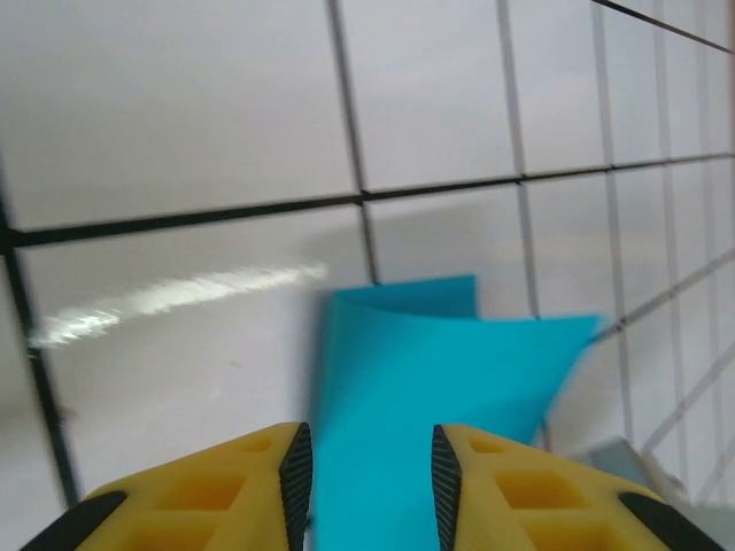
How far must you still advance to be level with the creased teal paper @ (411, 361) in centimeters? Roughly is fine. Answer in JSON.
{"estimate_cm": 5}
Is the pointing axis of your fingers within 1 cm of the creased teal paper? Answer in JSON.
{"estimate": false}
